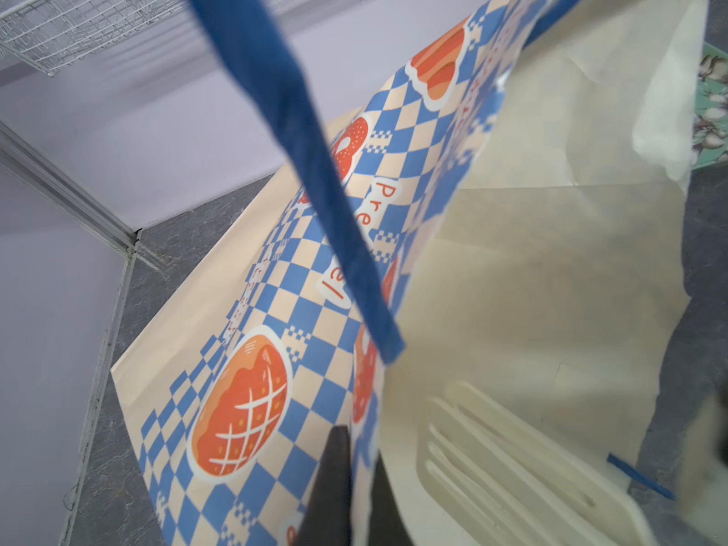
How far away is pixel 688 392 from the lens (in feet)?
0.87

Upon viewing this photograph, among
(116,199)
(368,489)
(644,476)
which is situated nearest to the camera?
(368,489)

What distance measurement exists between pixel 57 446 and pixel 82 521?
4.96 inches

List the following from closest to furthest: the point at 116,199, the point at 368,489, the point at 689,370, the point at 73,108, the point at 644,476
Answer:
the point at 368,489, the point at 644,476, the point at 689,370, the point at 73,108, the point at 116,199

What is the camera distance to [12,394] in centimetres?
35.8

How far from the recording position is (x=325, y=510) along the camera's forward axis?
63 mm

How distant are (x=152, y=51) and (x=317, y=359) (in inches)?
20.21

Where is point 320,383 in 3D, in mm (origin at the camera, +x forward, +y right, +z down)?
(119, -17, 40)

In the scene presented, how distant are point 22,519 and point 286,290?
0.48 meters

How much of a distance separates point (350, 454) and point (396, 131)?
13.0 cm

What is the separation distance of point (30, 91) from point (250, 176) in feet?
1.02

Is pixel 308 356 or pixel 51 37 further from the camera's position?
pixel 51 37

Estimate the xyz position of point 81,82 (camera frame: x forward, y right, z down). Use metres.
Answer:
(0.406, -0.402, -0.253)

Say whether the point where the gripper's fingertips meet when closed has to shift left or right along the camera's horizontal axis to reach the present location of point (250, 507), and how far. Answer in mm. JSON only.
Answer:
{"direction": "left", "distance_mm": 34}

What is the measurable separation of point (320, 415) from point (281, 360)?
28mm

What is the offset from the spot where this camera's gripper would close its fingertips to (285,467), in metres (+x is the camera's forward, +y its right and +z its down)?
(0.016, -0.022, 0.016)

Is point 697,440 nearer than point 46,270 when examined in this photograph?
Yes

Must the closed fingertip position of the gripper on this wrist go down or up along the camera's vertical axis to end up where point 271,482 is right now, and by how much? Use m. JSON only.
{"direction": "down", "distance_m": 0.021}

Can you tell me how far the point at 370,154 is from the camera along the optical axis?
15.3cm

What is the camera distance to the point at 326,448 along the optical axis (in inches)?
3.23

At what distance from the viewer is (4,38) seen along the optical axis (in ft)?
0.81

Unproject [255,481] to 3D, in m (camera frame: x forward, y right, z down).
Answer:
(0.112, -0.041, 0.072)

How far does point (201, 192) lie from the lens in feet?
1.88

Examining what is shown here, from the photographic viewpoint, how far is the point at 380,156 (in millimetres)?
150

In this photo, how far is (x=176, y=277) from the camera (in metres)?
0.48

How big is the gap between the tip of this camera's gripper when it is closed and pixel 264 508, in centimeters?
4.2

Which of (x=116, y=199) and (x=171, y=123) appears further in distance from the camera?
(x=116, y=199)
